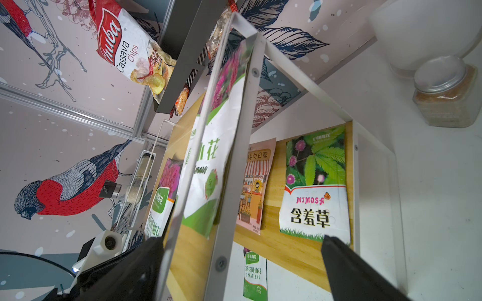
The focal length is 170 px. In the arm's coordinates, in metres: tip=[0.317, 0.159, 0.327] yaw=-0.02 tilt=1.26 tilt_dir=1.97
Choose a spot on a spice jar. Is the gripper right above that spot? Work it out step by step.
Spice jar: pixel (437, 101)
Spot straight below the gripper: (408, 263)
Gap right in the image ≈ 0.124 m
Gap up in the image ≈ 0.164 m
Image right, in the arm's axes = (cos(yaw), sin(yaw)) = (cos(-0.02), sin(-0.02)) = (1.000, -0.020)
Image up, in the arm's axes = (-sin(yaw), cos(yaw)) = (0.020, 1.000)
Move = gap right · image right + gap up · image up = 0.124 · (1.000, -0.020) + 0.164 · (0.020, 1.000) = (0.127, 0.162) m
Target = tip + move = (0.317, 0.159) + (0.127, 0.162) = (0.444, 0.321) m
Distance to move = √(0.127² + 0.162²) = 0.206 m
Lined up (within 0.02 m)? 0.206 ≥ 0.02, so no
